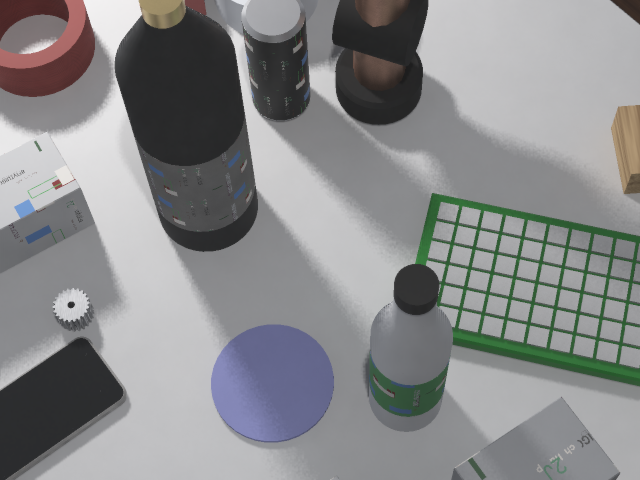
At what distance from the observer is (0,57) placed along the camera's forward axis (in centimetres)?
117.9

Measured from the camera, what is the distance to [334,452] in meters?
1.065

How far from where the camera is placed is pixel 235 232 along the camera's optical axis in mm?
1131

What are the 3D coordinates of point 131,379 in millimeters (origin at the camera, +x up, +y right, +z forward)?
(-116, -156, 1097)

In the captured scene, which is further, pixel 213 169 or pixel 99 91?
pixel 99 91

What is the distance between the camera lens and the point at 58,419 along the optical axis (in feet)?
3.526

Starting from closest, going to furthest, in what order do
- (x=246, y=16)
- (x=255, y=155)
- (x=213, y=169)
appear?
(x=213, y=169) → (x=246, y=16) → (x=255, y=155)

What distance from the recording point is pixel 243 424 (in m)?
1.073

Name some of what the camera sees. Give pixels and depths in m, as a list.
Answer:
- gear (73, 309): 1.101 m
- coaster (272, 383): 1.088 m

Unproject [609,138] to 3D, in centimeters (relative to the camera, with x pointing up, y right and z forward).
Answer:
(9.1, 25.9, 118.2)

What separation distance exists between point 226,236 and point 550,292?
0.277m

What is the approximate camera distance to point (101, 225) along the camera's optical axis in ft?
3.801

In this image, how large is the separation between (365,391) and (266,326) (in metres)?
0.100

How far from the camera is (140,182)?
3.857ft

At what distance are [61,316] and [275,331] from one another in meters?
0.178

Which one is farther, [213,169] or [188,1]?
[188,1]

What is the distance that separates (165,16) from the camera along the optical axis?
0.879 meters

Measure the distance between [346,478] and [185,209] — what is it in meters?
0.252
